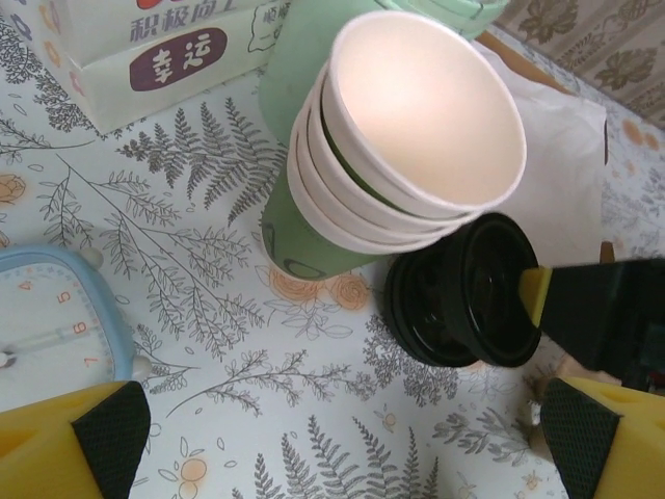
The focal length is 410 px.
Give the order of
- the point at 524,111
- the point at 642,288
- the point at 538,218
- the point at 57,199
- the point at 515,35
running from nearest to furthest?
1. the point at 642,288
2. the point at 57,199
3. the point at 538,218
4. the point at 524,111
5. the point at 515,35

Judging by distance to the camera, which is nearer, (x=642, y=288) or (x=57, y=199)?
(x=642, y=288)

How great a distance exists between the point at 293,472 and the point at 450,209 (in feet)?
0.609

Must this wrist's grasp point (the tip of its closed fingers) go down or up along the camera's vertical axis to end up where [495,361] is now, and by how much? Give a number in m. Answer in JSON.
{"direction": "down", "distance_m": 0.026}

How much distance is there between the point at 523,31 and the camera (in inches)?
20.72

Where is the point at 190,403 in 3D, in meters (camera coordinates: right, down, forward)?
(-0.082, 0.086, 0.226)

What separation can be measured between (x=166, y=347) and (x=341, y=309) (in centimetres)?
11.4

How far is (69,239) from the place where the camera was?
8.95 inches

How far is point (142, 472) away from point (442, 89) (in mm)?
239

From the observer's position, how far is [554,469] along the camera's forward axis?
313 millimetres

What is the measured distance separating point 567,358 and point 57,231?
0.357 m

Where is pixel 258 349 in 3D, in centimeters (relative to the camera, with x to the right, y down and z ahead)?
(-4.8, 6.2, 25.1)

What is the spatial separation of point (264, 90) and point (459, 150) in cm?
17.4

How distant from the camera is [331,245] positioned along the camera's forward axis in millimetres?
191

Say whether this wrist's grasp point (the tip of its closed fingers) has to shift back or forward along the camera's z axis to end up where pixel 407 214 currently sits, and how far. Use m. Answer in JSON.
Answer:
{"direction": "forward", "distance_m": 0.057}

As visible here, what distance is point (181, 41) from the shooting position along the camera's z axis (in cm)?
23.7

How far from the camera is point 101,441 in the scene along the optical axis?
0.078 meters

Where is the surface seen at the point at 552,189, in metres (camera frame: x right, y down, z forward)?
(0.189, -0.053, 0.352)

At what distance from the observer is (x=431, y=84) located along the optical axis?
0.587ft

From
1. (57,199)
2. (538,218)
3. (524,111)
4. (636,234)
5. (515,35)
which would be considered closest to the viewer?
(57,199)

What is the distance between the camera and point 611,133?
51.8cm

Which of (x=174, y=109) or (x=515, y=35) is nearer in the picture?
(x=174, y=109)

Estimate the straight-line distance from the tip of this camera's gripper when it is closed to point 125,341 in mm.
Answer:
134

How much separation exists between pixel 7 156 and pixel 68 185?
34 millimetres

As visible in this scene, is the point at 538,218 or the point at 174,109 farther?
the point at 538,218

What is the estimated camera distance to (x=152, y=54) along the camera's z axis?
0.229 metres

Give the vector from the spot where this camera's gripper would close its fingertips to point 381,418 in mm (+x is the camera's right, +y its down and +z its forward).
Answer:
(29, 78, 175)
